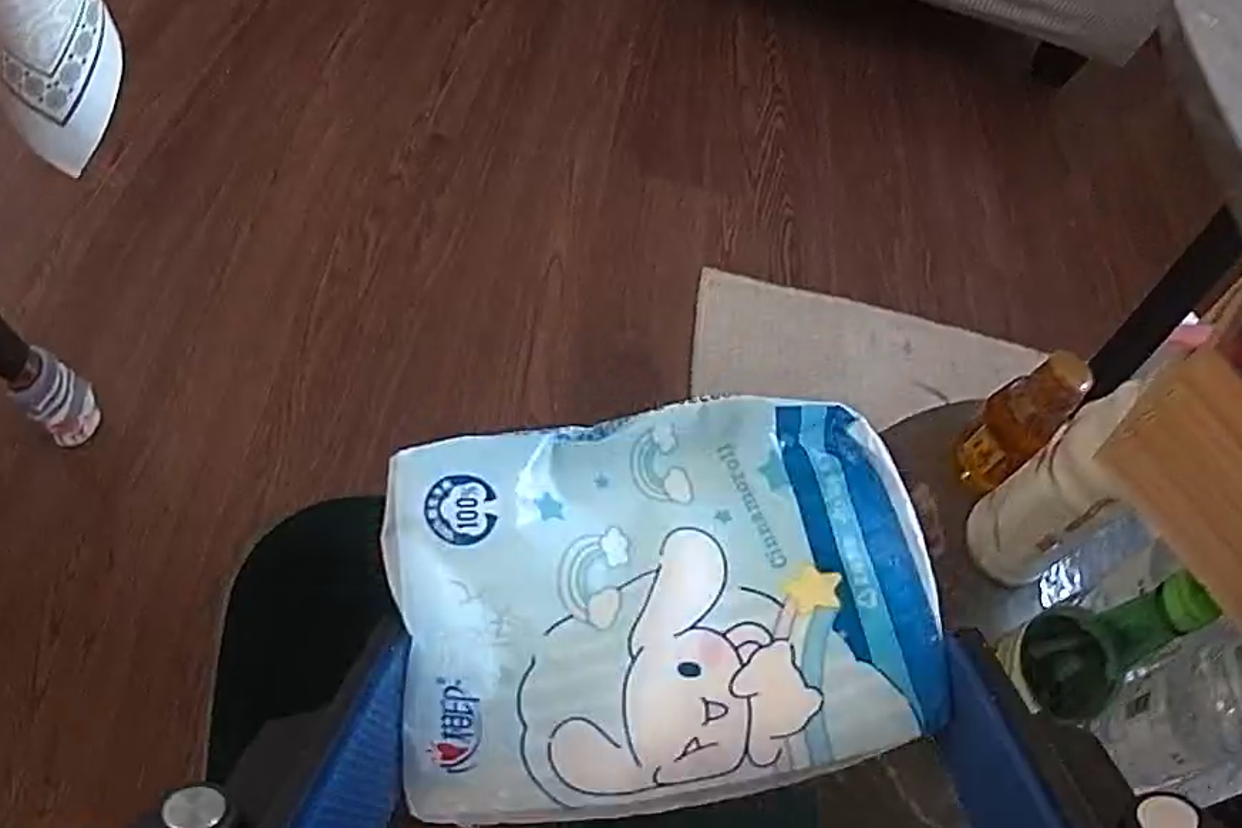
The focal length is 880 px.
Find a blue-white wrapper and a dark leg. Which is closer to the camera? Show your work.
Blue-white wrapper: at (672, 608), depth ≈ 11.5 cm
Dark leg: at (1218, 248), depth ≈ 43.3 cm
Compare the depths: 11.5 < 43.3
Answer: blue-white wrapper
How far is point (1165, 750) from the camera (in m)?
0.351
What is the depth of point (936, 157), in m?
1.010
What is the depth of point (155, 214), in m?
0.702
